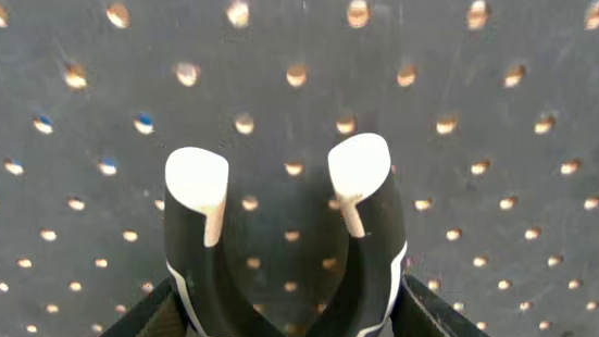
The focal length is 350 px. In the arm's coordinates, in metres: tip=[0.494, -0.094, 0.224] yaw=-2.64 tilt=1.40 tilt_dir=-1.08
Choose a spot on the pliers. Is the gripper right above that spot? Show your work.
Pliers: pixel (201, 267)
Where the gripper would land: (280, 330)
Error right in the picture: about -0.019 m
Error up in the picture: about -0.007 m (as if seen from straight overhead; perspective puts the point's pixel above the landing spot)
Picture right, in the arm's axes = (cos(yaw), sin(yaw)) = (cos(-2.64), sin(-2.64)) = (-0.877, -0.481)
Picture up, in the arm's axes = (-sin(yaw), cos(yaw)) = (0.481, -0.877)
Move = error right * picture right + error up * picture up = -0.019 * (-0.877, -0.481) + (-0.007) * (0.481, -0.877) = (0.013, 0.015) m
New position = tip + move = (0.494, -0.094) + (0.013, 0.015) = (0.507, -0.079) m
Length of the move = sqrt(0.013^2 + 0.015^2) = 0.01985 m
Lined up (within 0.02 m)? 0.01985 < 0.02, so yes
